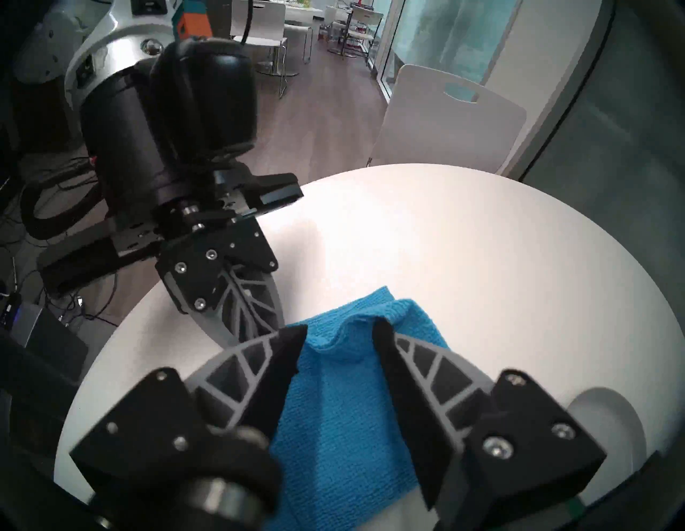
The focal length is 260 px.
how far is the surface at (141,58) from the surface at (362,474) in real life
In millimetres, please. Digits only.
228
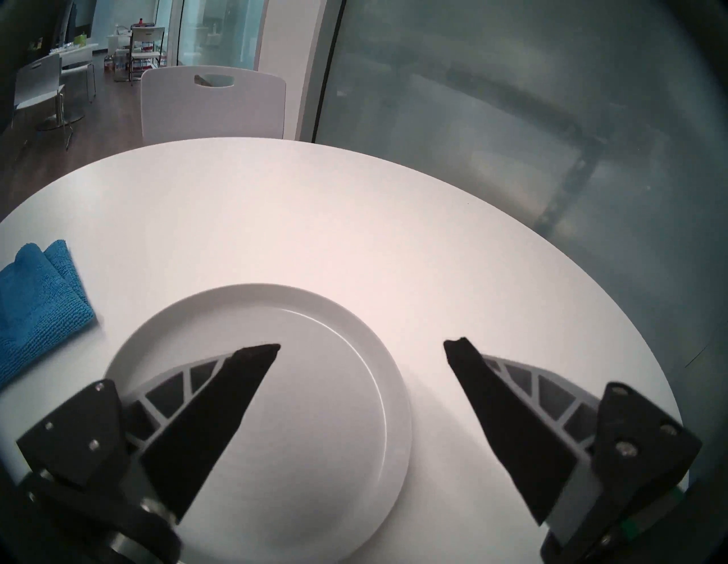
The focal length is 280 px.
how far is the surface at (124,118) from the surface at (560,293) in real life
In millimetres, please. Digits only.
3558
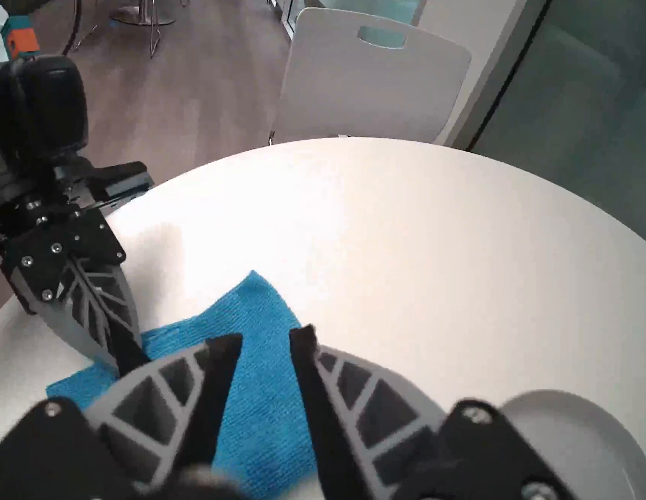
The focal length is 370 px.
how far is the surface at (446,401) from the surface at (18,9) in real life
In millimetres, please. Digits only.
3777
